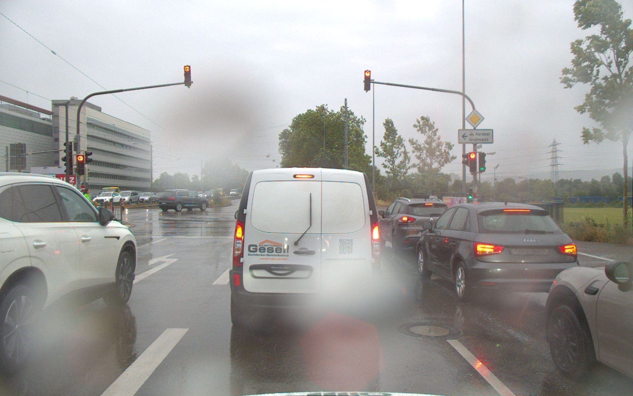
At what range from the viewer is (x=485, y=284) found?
7244 millimetres

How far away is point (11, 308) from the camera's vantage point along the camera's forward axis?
13.1 ft

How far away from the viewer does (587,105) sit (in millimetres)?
18452

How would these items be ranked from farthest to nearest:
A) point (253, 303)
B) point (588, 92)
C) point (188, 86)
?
point (188, 86) → point (588, 92) → point (253, 303)

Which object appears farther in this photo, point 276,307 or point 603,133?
point 603,133

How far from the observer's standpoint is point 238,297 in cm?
566

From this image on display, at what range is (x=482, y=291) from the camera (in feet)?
24.1

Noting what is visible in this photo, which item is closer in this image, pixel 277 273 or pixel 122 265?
pixel 277 273

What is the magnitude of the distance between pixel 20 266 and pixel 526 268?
19.7 ft

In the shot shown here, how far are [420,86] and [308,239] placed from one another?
1887 centimetres

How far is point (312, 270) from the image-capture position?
18.8 feet

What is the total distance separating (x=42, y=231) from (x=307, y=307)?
2.66 m

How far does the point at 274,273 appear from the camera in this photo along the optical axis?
5.78 metres

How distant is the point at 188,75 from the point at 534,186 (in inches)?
604

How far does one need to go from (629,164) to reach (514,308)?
480 inches

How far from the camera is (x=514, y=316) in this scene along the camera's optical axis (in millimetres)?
7125

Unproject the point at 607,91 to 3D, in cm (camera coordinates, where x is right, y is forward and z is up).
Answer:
(912, 1698, 315)

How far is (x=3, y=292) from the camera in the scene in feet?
13.2

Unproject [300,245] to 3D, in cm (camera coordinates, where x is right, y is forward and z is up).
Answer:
(-23, 572, -51)

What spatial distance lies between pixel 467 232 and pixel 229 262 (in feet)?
11.5

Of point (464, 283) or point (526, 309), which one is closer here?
point (526, 309)

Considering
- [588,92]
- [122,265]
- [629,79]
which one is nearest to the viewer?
[122,265]

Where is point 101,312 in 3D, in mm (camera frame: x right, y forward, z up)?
(-2755, 6642, -1392)
